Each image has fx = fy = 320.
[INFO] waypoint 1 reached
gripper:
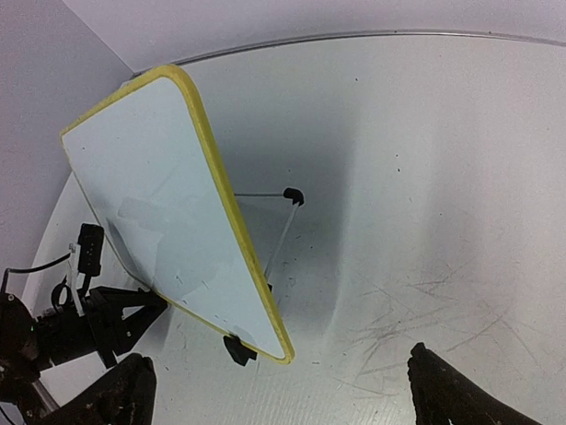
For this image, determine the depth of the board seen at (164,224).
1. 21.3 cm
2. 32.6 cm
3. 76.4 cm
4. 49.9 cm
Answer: 1
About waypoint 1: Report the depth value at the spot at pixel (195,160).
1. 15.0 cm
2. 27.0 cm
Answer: 1
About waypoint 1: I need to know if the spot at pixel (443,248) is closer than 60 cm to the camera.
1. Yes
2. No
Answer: 1
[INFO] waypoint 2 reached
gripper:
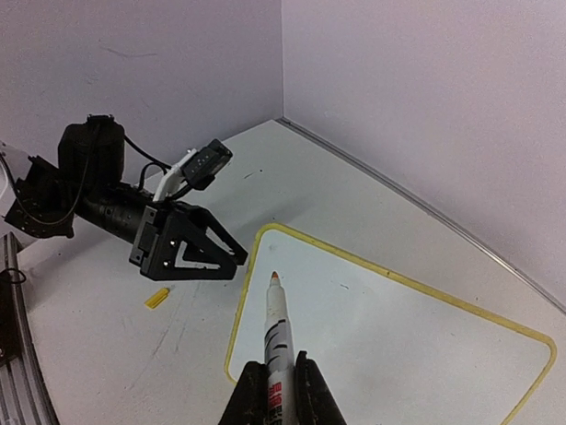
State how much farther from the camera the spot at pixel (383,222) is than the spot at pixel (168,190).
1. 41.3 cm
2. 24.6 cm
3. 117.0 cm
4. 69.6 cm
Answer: 2
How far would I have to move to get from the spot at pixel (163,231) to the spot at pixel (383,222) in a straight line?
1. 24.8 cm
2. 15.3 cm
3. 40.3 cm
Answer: 3
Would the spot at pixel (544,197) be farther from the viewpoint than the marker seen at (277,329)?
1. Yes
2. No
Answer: 1
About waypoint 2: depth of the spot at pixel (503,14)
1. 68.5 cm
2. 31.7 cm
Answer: 2
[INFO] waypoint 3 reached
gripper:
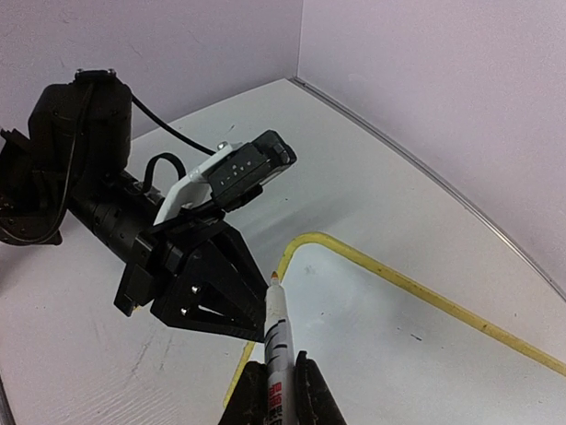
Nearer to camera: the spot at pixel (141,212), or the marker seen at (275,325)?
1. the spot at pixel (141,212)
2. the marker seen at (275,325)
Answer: 2
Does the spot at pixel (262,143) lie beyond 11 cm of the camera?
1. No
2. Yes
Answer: 2
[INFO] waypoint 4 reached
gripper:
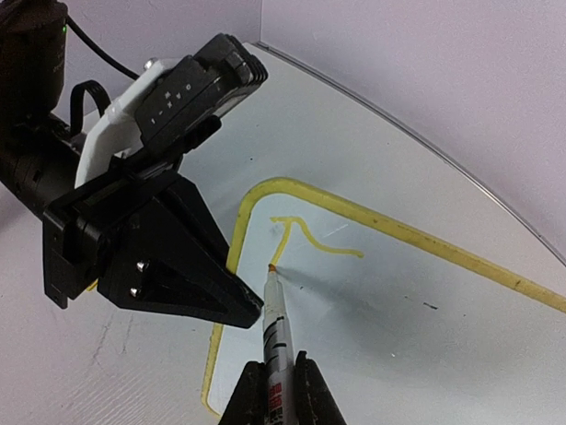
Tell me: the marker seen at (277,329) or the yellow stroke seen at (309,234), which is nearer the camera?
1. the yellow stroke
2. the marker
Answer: 2
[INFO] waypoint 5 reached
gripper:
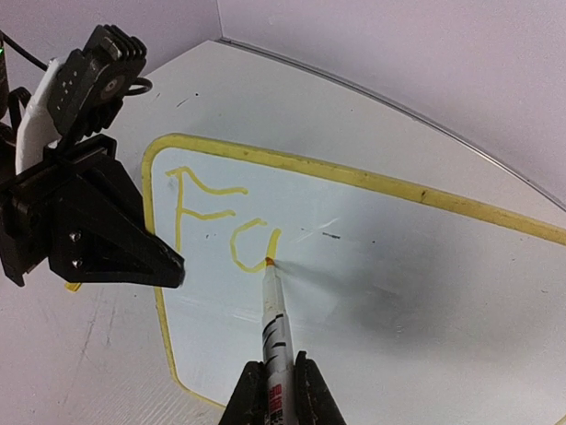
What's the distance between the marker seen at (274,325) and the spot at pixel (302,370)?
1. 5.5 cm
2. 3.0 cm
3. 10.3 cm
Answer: 2
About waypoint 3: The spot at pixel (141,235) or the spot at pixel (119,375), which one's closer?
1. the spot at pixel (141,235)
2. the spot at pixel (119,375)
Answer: 1
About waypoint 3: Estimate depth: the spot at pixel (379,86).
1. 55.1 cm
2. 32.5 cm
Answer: 1
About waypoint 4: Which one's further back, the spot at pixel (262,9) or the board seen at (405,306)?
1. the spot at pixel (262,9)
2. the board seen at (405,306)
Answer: 1
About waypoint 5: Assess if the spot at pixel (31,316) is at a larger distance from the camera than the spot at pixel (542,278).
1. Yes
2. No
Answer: 1
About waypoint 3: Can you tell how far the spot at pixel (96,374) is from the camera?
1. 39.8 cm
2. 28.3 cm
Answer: 2
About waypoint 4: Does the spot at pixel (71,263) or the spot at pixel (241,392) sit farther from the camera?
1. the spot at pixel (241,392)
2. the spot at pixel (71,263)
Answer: 2
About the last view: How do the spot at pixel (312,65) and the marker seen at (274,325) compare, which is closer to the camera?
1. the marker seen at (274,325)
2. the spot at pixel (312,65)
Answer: 1
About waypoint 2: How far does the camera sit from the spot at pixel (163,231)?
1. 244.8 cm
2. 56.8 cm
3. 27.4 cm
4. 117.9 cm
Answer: 3
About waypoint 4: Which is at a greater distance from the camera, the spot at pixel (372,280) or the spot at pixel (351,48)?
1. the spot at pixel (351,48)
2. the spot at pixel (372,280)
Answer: 1
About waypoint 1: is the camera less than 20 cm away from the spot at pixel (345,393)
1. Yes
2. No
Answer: 2
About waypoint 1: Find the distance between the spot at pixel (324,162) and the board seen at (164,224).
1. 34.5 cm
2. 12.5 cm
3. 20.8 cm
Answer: 3
